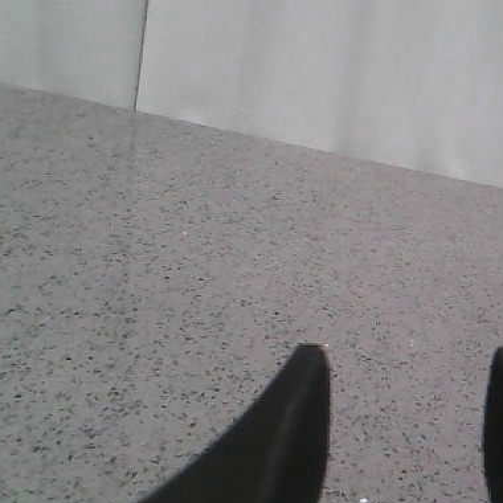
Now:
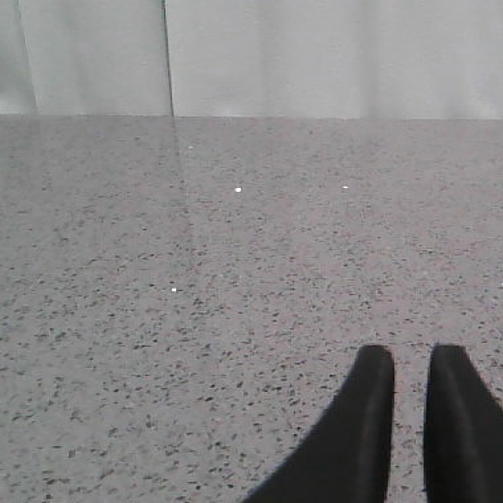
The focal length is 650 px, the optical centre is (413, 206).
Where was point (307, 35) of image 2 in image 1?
[292, 58]
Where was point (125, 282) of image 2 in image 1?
[38, 345]
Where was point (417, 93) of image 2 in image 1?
[393, 136]
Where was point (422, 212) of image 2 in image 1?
[369, 297]
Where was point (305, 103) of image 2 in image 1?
[276, 124]
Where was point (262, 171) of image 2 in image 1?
[215, 208]
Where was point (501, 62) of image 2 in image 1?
[482, 125]
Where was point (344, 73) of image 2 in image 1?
[323, 103]
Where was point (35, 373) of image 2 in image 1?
out of view
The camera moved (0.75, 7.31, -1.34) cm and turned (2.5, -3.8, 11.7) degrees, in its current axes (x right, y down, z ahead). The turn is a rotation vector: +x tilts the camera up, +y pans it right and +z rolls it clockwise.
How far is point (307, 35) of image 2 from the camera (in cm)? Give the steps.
Match in image 1: (292, 58)
Lens distortion: small
With the camera's turn undone = (292, 58) rotated by (-2.5, 3.8, -11.7) degrees = (313, 112)
Disparity in y = 112 − 35 = 77 px
Pixels from centre = 112 − 206 = -94 px
Depth = (focal length × move down − pixels from centre × move ahead) ÷ disparity = (650 × 7.31 − (-94) × (-1.34)) ÷ 77 = (4751.5 − 125.96) ÷ 77 = 4625.54 ÷ 77 = 60.1 cm
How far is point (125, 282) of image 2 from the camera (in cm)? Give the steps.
Match in image 1: (38, 345)
Lens distortion: small
With the camera's turn undone = (38, 345) rotated by (-2.5, 3.8, -11.7) degrees = (126, 437)
Disparity in y = 437 − 282 = 155 px
Pixels from centre = 437 − 206 = 231 px
Depth = (focal length × move down − pixels from centre × move ahead) ÷ disparity = (650 × 7.31 − 231 × (-1.34)) ÷ 155 = (4751.5 − (-309.54)) ÷ 155 = 5061.04 ÷ 155 = 32.7 cm
